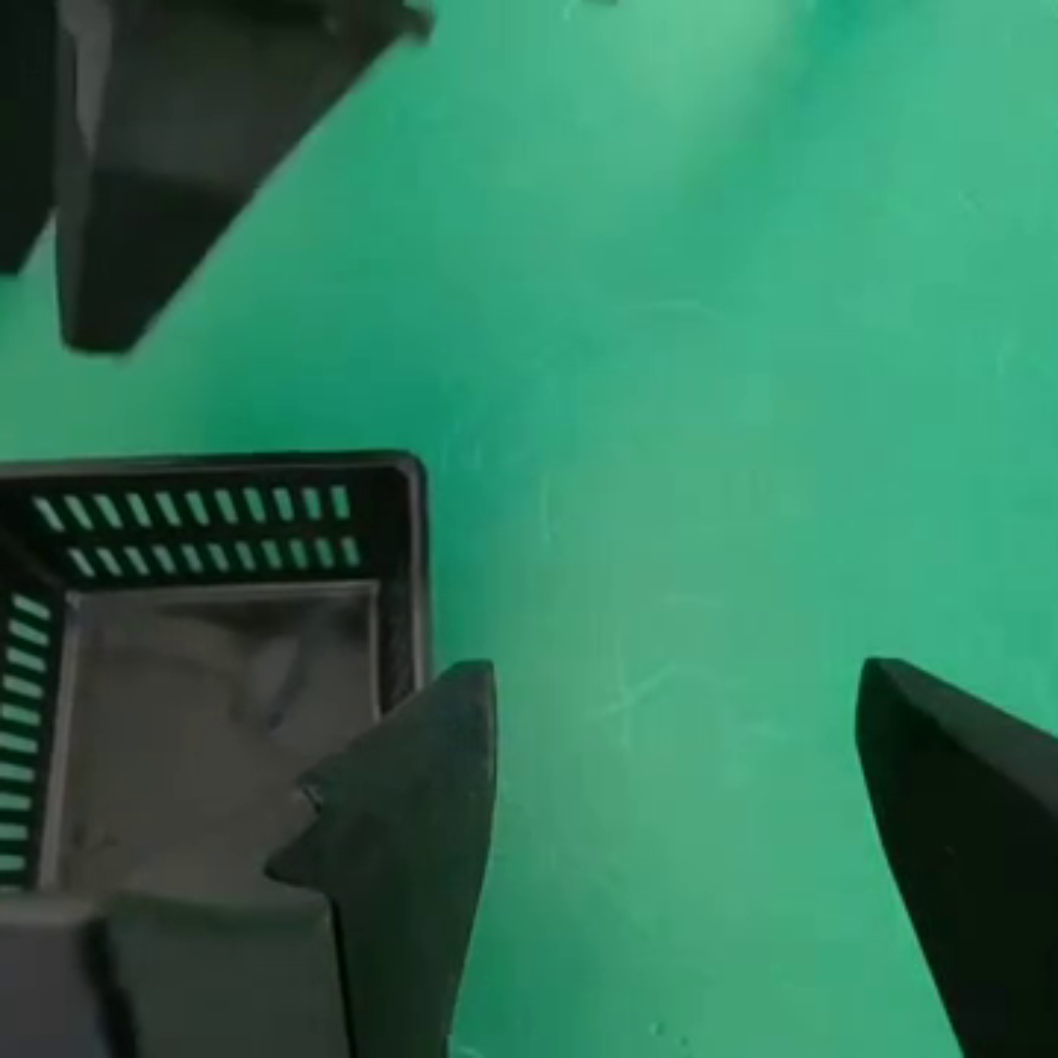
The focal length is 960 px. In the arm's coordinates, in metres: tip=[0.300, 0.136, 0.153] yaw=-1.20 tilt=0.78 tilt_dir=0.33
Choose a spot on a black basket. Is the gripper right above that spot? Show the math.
Black basket: at (160, 627)
Where the gripper would land: (603, 848)
Gap right in the image: about -0.122 m
Gap up in the image: about 0.056 m
Image right, in the arm's axes = (cos(yaw), sin(yaw)) = (cos(-1.20), sin(-1.20)) = (0.362, -0.932)
Image up, in the arm's axes = (-sin(yaw), cos(yaw)) = (0.932, 0.362)
Move = gap right * image right + gap up * image up = -0.122 * (0.362, -0.932) + 0.056 * (0.932, 0.362) = (0.008, 0.134) m
Target = tip + move = (0.300, 0.136) + (0.008, 0.134) = (0.308, 0.270) m
Distance to move = sqrt(0.008^2 + 0.134^2) = 0.134 m
Lined up (within 0.02 m)? 0.134 >= 0.02, so no
